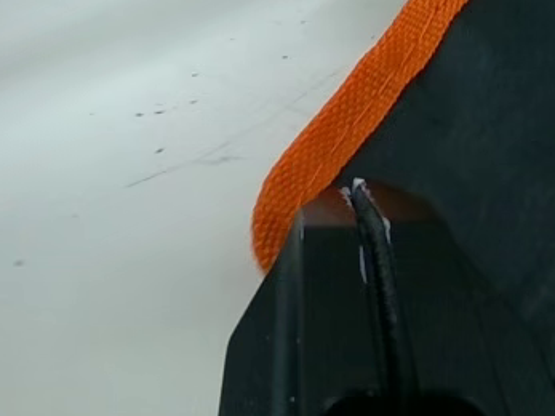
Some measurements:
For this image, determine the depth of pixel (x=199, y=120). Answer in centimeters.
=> 12.8
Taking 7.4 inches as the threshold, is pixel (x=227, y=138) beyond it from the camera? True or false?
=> False
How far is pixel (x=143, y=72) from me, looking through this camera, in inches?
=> 5.5
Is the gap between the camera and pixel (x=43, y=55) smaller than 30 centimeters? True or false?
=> True
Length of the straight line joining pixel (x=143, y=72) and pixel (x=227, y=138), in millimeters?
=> 32
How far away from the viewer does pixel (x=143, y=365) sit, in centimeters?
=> 10.3
